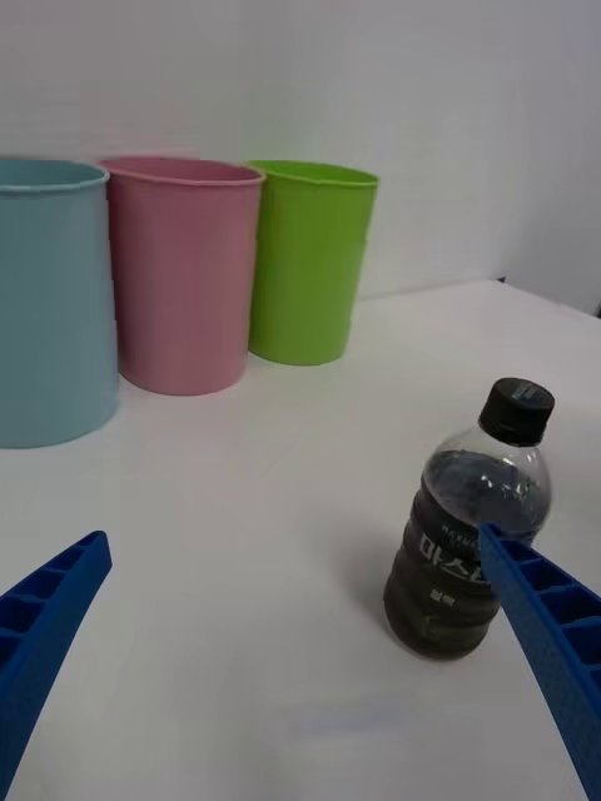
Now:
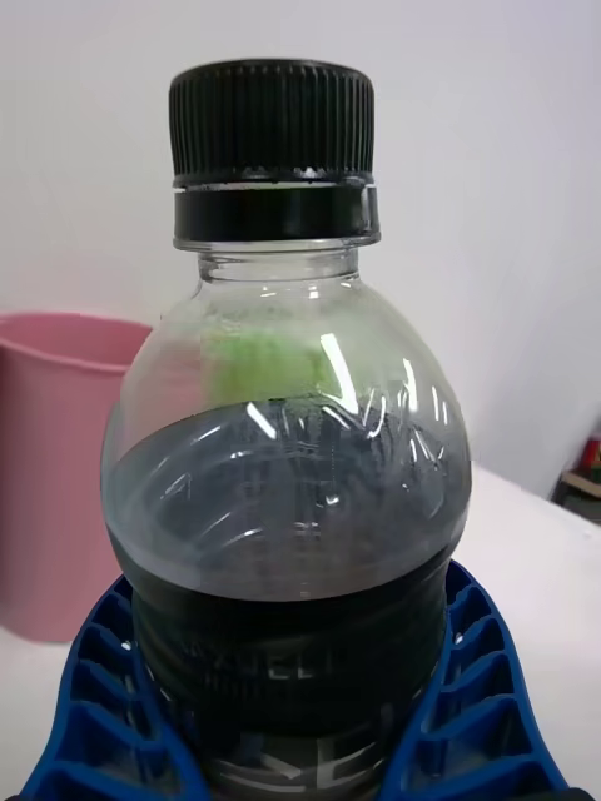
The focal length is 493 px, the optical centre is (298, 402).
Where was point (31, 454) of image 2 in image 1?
[145, 256]
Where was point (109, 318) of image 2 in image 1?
[176, 156]
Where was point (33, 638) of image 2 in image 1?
[161, 393]
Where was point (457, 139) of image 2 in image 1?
out of view
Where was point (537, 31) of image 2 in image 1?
out of view
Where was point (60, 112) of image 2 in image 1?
out of view
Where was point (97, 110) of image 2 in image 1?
out of view
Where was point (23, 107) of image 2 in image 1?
out of view
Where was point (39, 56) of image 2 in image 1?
out of view
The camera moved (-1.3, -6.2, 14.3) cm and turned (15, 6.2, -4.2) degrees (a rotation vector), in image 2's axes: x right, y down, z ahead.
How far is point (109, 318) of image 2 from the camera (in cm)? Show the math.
Same point in image 1: (176, 156)
Lens distortion: small
Without the rotation = (176, 156) rotated by (-15, -6.2, 4.2) degrees = (144, 287)
Shift in x = 144 - 109 = 35 px
Pixels from centre = 144 - 298 = -154 px
Depth = (focal length * move right - pixels from centre * move ahead) / shift = (493 * (-1.3) - (-154) * 14.3) / 35 = (-640.9 - (-2202.2)) / 35 = 1561.3 / 35 = 44.6 cm
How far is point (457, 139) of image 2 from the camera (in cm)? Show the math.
Same point in image 1: out of view, so can't triangulate
Depth: about 63.1 cm
